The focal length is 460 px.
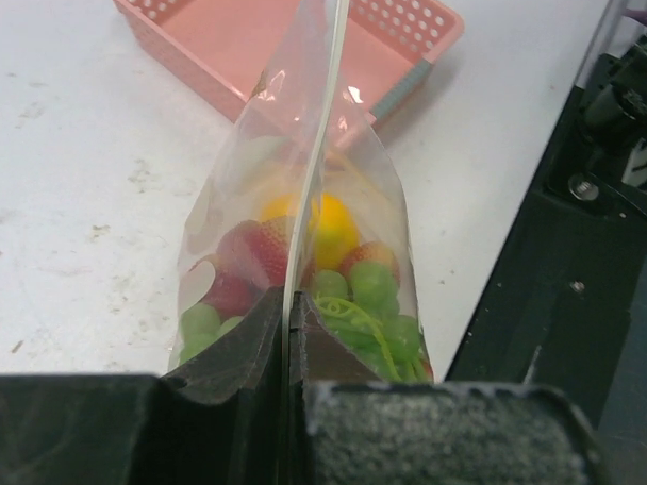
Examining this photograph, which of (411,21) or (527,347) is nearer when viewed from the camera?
(527,347)

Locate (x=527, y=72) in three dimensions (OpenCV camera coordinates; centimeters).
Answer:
(23.1, -19.3, 53.1)

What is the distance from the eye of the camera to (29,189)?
0.445 m

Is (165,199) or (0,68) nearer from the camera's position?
(165,199)

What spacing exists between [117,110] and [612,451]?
57.4cm

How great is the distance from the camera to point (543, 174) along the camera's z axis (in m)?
0.488

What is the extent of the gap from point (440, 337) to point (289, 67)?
0.319m

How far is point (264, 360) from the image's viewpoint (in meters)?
0.087

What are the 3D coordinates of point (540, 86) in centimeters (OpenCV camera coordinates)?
(24.3, -17.6, 52.6)

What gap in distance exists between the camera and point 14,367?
0.391 meters

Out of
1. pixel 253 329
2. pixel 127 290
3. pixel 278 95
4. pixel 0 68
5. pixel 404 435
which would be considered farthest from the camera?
pixel 0 68

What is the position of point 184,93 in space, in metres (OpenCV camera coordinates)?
(-0.151, -0.162, 0.492)

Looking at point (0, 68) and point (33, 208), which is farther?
point (0, 68)

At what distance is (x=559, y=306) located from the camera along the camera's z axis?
0.440 m

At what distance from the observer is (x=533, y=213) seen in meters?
0.473

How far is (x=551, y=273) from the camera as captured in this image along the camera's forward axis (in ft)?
1.479

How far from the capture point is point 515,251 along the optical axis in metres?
0.457

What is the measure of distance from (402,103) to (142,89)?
0.282m

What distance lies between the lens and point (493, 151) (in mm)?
494

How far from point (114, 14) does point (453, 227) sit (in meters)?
0.450

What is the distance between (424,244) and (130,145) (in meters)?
0.315

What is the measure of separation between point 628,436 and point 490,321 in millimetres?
150

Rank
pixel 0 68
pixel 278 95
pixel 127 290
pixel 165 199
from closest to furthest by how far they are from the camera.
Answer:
pixel 278 95 → pixel 127 290 → pixel 165 199 → pixel 0 68
